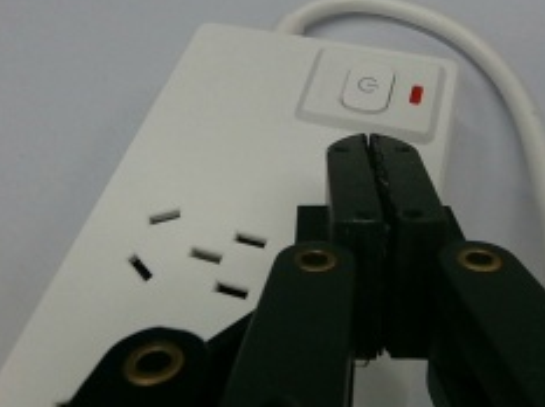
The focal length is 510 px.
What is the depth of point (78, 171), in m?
0.166
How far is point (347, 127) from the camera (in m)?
0.139
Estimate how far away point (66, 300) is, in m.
0.117
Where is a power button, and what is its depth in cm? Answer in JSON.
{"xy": [368, 87], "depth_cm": 14.4}
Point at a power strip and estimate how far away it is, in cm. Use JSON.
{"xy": [267, 94], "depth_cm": 14.7}
